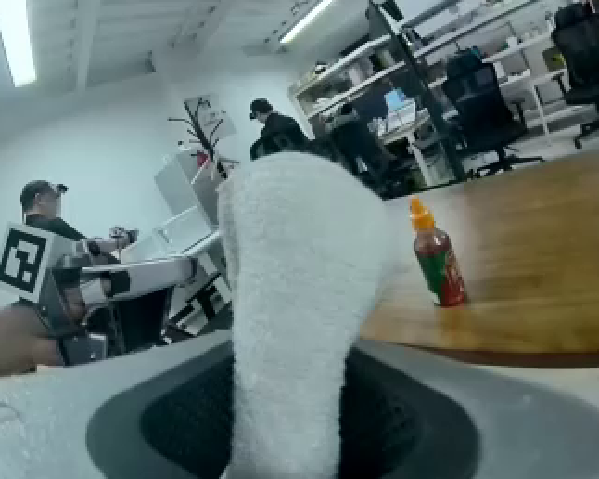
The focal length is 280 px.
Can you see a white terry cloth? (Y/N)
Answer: Y
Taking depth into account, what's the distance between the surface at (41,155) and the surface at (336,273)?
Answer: about 3184 mm
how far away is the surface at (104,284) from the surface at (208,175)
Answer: about 1890 mm
